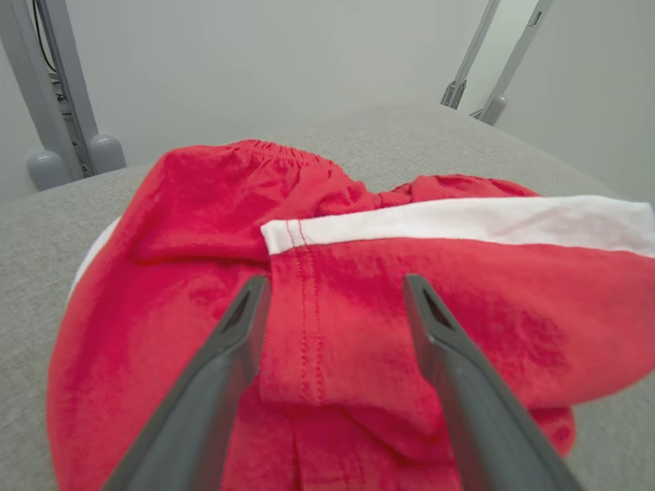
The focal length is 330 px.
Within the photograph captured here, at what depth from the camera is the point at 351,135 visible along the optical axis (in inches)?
13.78

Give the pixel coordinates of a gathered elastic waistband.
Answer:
[269, 149]

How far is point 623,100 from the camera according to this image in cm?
58.1

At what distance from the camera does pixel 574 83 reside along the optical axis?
0.640m

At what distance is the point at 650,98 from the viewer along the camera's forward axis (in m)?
0.553

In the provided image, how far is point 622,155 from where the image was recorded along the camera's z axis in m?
0.610

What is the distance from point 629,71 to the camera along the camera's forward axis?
0.563 meters

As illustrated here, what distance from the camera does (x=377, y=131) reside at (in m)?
0.377

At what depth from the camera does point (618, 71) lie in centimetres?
57.4

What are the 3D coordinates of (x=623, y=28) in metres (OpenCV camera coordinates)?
(0.527, -0.389, 0.553)

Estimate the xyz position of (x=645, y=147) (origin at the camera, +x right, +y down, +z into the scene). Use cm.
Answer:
(59.7, -18.6, 58.1)
